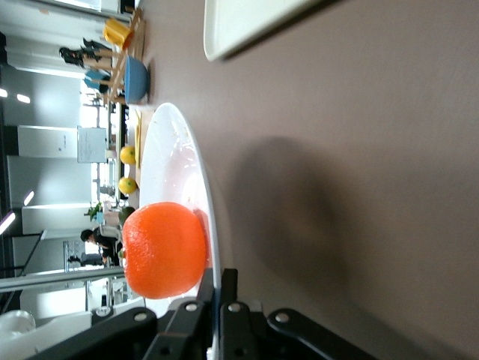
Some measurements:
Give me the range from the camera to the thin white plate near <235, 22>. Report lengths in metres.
0.306 metres
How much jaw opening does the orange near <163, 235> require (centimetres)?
5.5 centimetres
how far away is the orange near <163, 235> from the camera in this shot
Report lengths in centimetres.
19.3 centimetres
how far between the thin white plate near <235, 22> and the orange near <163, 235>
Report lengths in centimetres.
23.8 centimetres
